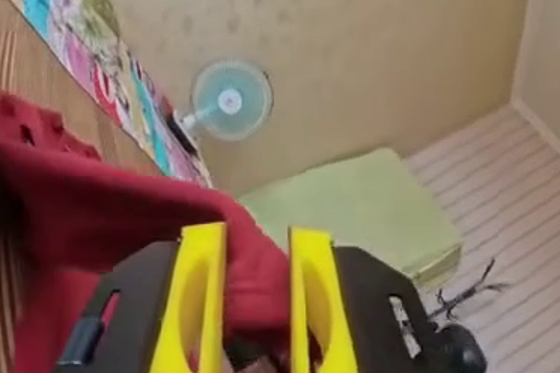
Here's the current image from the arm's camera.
the fan at [229, 97] breadth (m): 0.33
